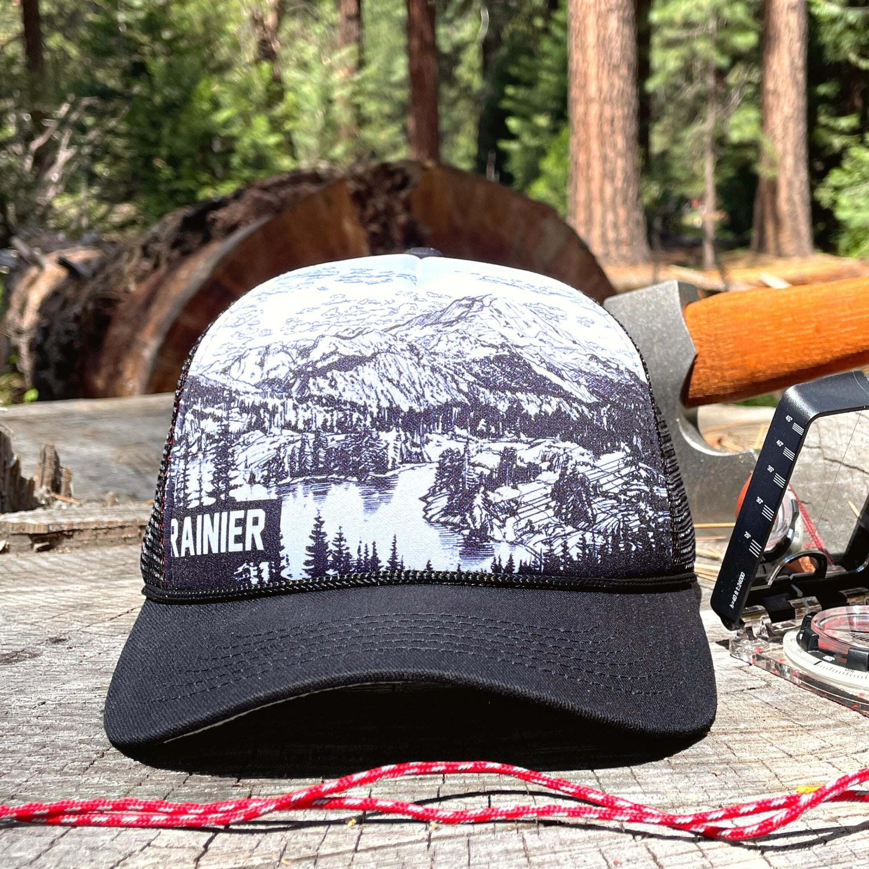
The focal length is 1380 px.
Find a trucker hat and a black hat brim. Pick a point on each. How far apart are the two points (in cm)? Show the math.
Trucker hat: pixel (414, 506), depth ≈ 40.3 cm
Black hat brim: pixel (417, 645), depth ≈ 36.4 cm
Gap across the image ≈ 3.5 cm
Depth gap = 40.3 − 36.4 = 3.9 cm
Total distance = √(gap across the image² + depth gap²) = √(3.5² + 3.9²) = 5.2 cm
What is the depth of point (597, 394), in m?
0.429
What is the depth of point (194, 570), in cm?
40.6
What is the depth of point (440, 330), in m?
0.436
